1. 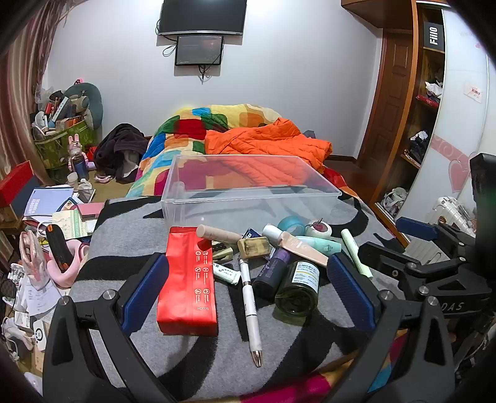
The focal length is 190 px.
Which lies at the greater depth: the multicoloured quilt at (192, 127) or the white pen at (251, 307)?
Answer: the multicoloured quilt
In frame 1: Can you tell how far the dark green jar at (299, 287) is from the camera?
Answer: about 0.154m
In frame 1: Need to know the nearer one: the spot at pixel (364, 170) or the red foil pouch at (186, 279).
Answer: the red foil pouch at (186, 279)
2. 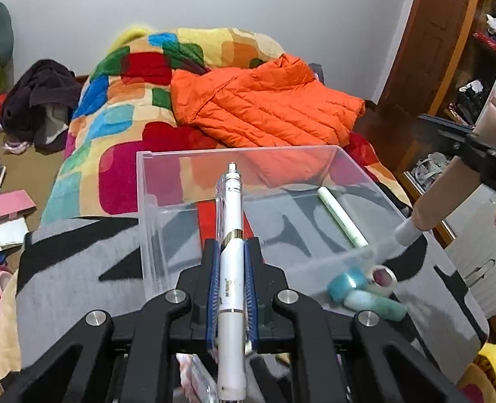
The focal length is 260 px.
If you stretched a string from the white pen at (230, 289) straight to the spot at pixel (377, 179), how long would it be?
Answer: about 0.654m
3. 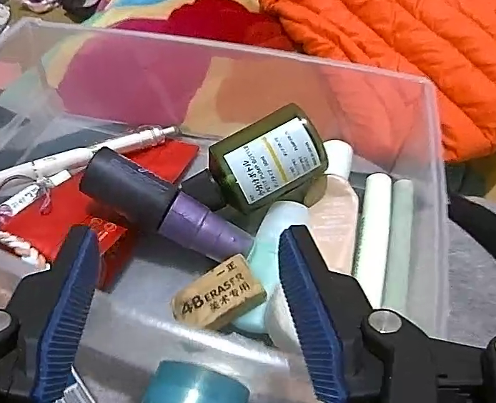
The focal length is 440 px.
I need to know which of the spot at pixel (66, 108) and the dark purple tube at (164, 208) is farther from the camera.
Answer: the spot at pixel (66, 108)
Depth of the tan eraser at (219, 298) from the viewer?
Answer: about 0.193m
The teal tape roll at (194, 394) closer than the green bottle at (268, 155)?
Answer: yes
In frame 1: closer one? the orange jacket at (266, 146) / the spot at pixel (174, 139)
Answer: the orange jacket at (266, 146)
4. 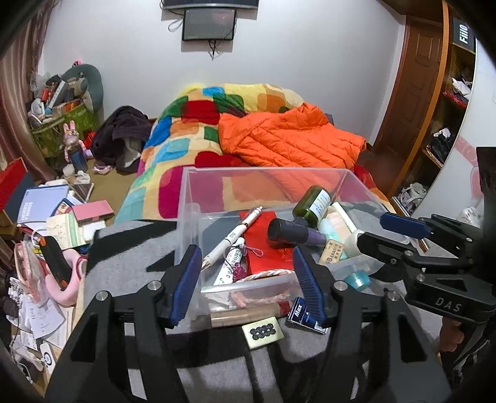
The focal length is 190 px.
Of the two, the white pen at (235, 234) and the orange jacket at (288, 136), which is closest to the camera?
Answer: the white pen
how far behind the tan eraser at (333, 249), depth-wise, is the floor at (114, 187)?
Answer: about 0.438m
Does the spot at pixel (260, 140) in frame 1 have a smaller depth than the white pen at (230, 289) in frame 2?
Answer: no
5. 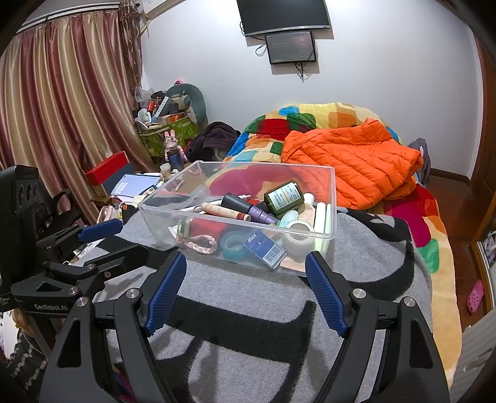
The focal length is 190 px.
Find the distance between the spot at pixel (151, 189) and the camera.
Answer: about 0.860m
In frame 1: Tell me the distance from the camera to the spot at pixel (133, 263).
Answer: about 0.204m
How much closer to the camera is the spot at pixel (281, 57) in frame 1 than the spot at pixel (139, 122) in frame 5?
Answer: 0.261m
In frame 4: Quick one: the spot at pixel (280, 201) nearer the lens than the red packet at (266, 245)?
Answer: no
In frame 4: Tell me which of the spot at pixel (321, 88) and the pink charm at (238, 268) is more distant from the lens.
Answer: the spot at pixel (321, 88)
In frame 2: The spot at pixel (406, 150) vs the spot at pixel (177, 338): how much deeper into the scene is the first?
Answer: about 1.851m
